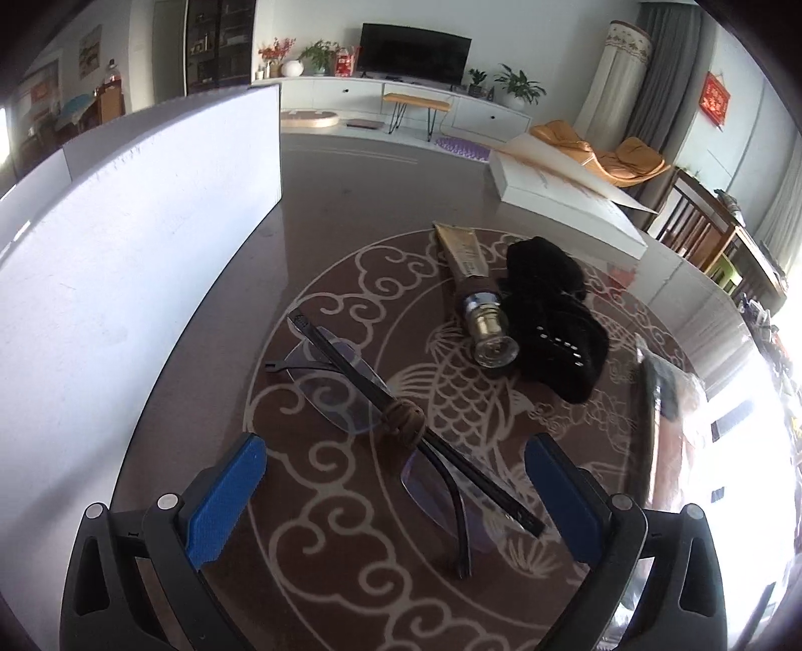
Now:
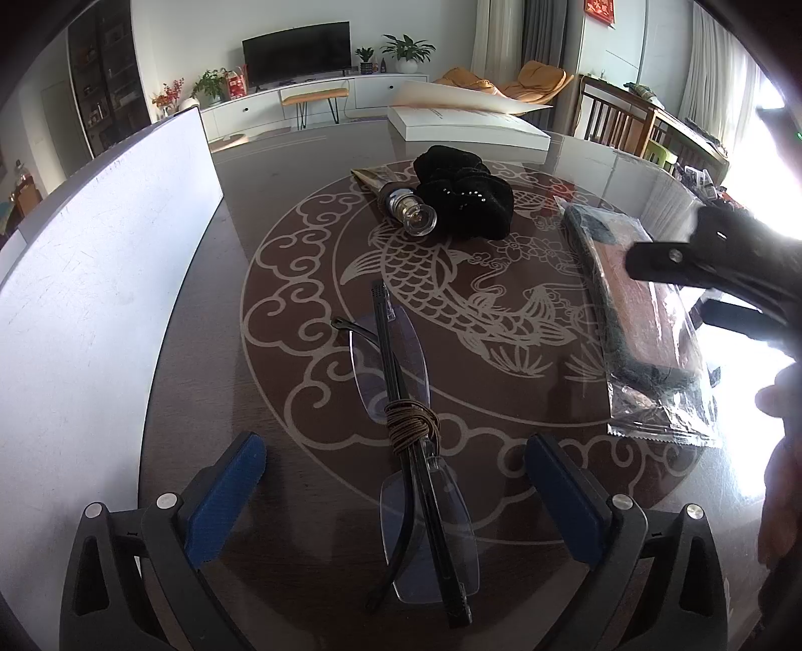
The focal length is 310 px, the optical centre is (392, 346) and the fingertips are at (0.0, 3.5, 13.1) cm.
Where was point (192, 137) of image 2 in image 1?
[262, 122]
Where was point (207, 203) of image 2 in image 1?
[257, 207]
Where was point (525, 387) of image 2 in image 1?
[524, 588]
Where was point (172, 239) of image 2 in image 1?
[194, 257]
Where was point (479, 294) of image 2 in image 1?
[525, 465]
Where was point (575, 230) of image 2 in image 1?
[646, 394]
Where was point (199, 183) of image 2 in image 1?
[253, 181]
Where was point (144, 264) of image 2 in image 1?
[146, 293]
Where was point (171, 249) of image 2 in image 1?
[191, 270]
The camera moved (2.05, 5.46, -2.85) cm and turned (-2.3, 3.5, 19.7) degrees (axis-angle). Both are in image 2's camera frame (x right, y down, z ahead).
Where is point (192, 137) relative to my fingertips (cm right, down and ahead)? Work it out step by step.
Match in image 1: (262, 122)
Lens distortion: too large to triangulate
Estimated depth ≈ 16.3 cm
Right of the camera ≈ -15.7 cm
Down from the camera ≈ -16.4 cm
Offset = (right, down, depth) - fingertips = (-15.7, -16.4, 16.3) - (0.0, 3.5, 13.1) = (-15.7, -19.9, 3.2) cm
Would closing now pinch that exact spot? no
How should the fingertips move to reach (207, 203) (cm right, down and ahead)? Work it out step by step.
Match in image 1: (257, 207)
Lens distortion: too large to triangulate
Estimated depth ≈ 20.4 cm
Right of the camera ≈ -15.5 cm
Down from the camera ≈ -11.9 cm
Offset = (right, down, depth) - fingertips = (-15.5, -11.9, 20.4) - (0.0, 3.5, 13.1) = (-15.5, -15.4, 7.3) cm
Would closing now pinch that exact spot? no
